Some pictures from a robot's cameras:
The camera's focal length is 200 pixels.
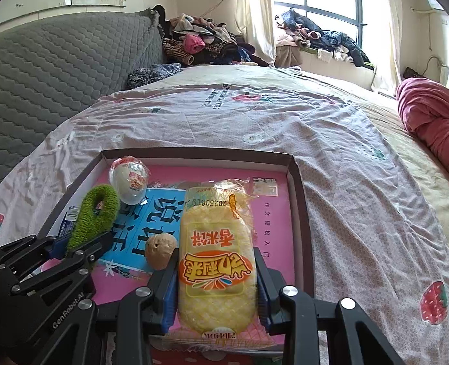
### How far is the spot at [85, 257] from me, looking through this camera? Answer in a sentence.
I'd say 11.5cm.

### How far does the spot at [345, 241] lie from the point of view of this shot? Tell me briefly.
About 18.2cm.

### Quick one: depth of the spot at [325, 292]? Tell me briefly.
14.6cm, roughly.

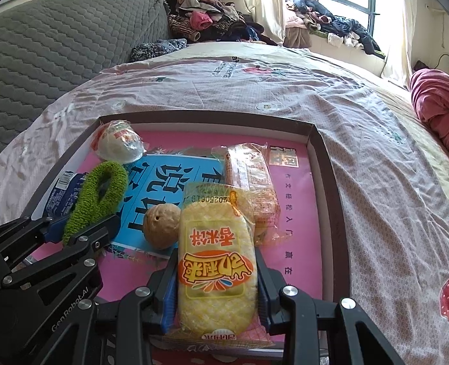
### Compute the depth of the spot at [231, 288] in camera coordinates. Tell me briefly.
About 8.2cm from the camera.

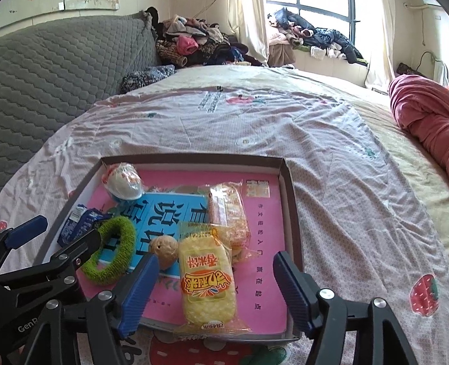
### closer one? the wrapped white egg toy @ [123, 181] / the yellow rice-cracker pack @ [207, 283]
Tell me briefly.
Going with the yellow rice-cracker pack.

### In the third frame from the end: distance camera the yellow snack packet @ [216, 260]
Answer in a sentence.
It's 9.2cm away.

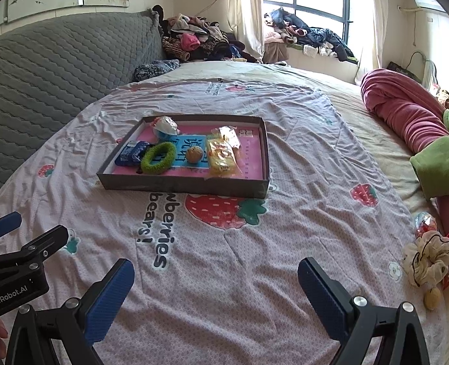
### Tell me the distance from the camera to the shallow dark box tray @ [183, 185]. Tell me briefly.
Around 30.9cm.

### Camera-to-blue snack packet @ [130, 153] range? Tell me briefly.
Approximately 36.5cm.

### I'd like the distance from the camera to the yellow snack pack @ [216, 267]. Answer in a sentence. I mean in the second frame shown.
The yellow snack pack @ [216, 267] sits about 8.9cm away.

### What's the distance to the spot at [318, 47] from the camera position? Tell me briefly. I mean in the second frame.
Approximately 182.4cm.

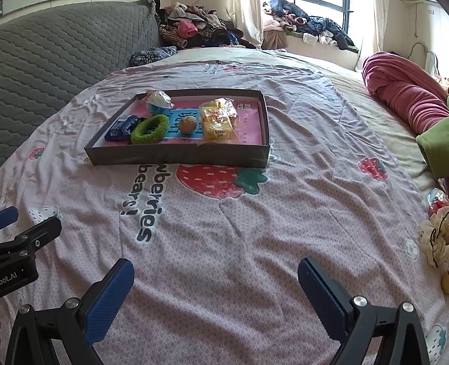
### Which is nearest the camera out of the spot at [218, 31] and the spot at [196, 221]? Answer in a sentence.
The spot at [196, 221] sits closer.

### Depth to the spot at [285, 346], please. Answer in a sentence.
I'd estimate 11.1cm.

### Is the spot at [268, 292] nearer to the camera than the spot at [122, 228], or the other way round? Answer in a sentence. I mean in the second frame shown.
That would be the spot at [268, 292].

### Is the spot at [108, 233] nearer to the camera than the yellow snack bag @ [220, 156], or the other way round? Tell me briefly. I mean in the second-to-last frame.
Closer: the spot at [108, 233]

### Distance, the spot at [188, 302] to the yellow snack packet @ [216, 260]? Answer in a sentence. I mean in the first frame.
They're about 2.5cm apart.

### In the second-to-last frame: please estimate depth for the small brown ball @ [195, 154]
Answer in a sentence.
I'd estimate 35.2cm.

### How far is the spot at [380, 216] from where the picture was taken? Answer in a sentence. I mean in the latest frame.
I'd estimate 19.9cm.

